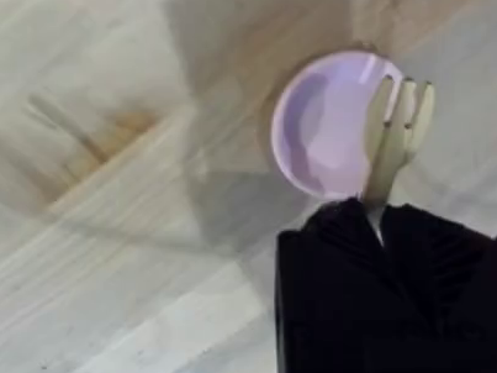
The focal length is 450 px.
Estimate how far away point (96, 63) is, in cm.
21.0
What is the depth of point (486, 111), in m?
0.261
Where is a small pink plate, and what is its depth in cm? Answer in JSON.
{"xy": [320, 127], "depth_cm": 24.0}
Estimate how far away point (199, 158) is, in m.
0.240
